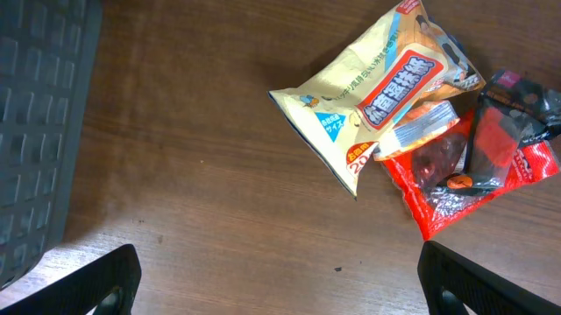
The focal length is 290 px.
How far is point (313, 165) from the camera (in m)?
0.333
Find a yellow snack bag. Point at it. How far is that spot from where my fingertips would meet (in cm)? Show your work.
Where the fingertips would meet: pixel (278, 259), depth ≈ 9.5 cm
Yellow snack bag: pixel (404, 66), depth ≈ 28.0 cm
Ahead = object depth - fingertip depth = 28.0 - 9.5 = 18.5 cm
Right of the fingertips ≈ 12.3 cm
Down from the fingertips ≈ -12.5 cm
Distance = sqrt(ahead^2 + right^2 + down^2) = sqrt(18.5^2 + 12.3^2 + (-12.5)^2) = 25.5 cm
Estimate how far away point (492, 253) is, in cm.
33.4
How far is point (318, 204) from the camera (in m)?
0.335
